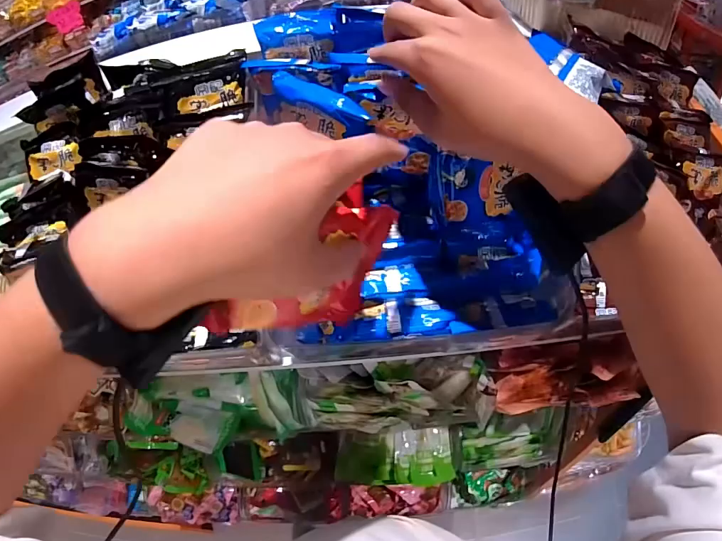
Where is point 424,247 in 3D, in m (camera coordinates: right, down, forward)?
(0.055, -0.020, 0.375)

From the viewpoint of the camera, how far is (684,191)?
0.35 m

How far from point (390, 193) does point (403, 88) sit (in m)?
0.13

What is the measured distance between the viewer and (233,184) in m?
0.17

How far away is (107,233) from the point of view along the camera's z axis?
0.15 m

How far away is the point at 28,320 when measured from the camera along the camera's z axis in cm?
13.5

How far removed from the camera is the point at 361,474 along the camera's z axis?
77.1 cm

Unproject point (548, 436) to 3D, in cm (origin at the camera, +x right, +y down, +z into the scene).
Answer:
(41.0, 33.6, 81.8)

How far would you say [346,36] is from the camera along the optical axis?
14.00 inches

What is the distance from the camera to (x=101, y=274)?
146 millimetres

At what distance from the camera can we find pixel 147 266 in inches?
5.89

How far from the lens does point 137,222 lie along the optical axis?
156mm

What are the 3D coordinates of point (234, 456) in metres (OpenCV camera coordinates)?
(-0.250, 0.378, 0.802)
